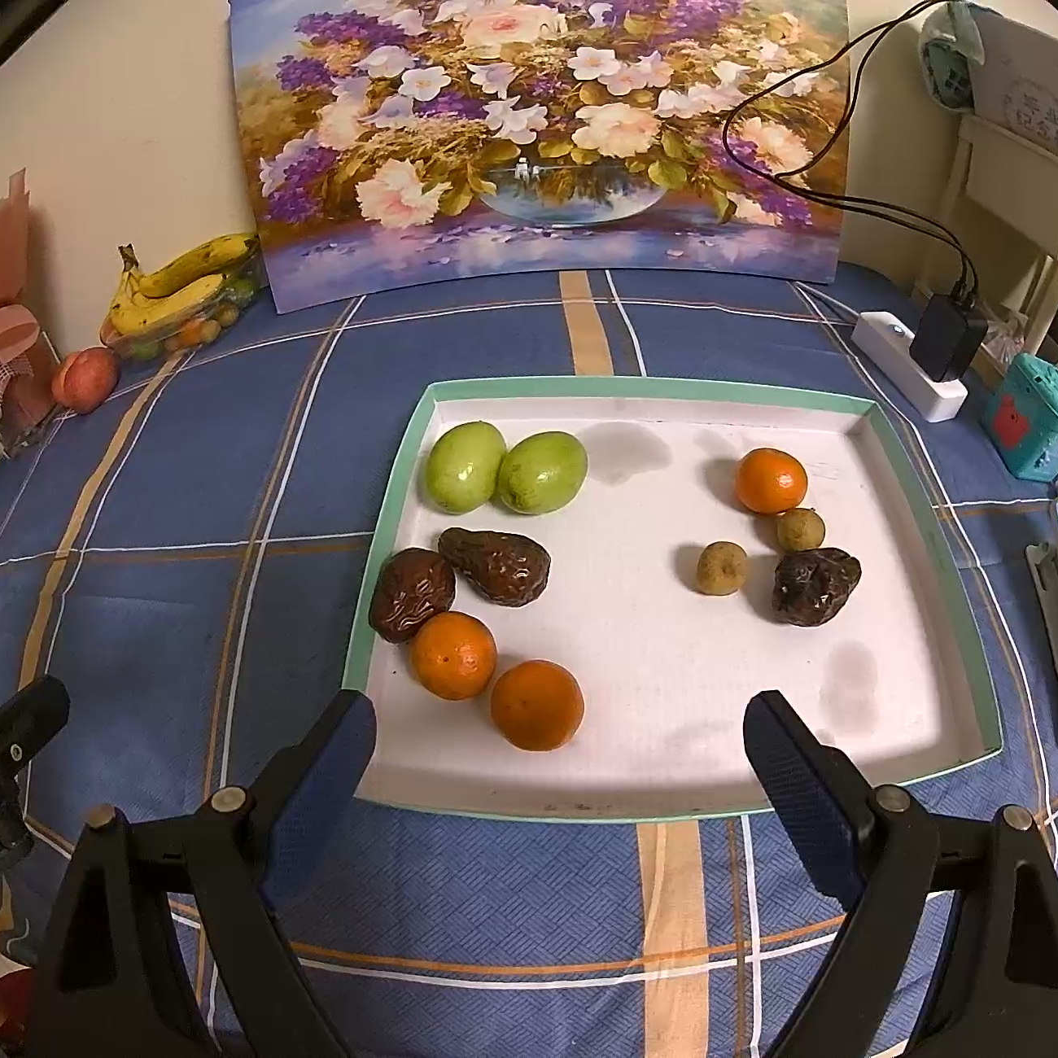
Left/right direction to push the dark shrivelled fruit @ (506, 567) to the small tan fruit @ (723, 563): right.
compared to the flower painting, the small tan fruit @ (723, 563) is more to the right in this shot.
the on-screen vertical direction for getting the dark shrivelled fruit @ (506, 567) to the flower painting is up
